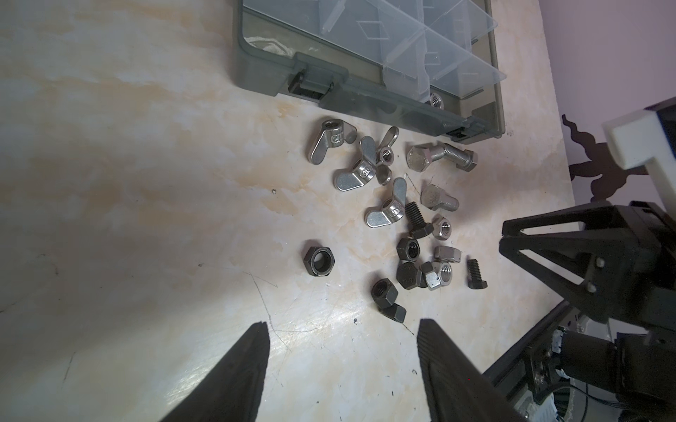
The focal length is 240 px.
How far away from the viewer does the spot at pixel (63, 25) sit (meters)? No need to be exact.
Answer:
0.13m
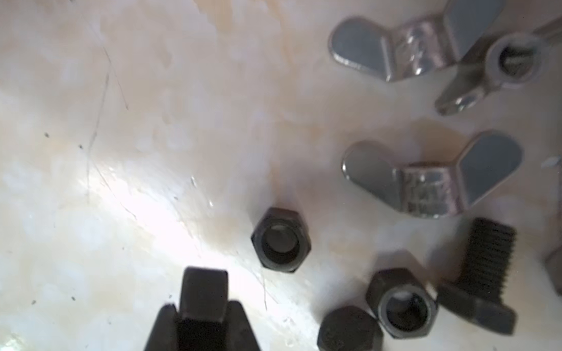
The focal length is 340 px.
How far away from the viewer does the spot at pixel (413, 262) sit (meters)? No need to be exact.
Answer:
0.15m
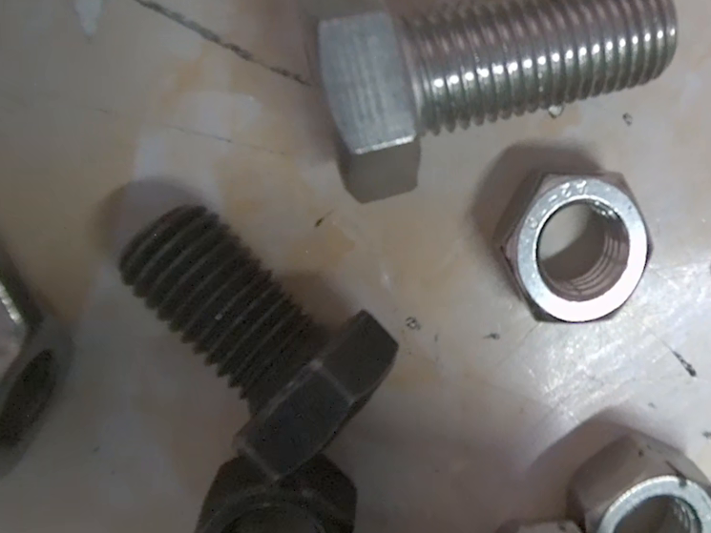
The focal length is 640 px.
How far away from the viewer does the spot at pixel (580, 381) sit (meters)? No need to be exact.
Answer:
0.10m
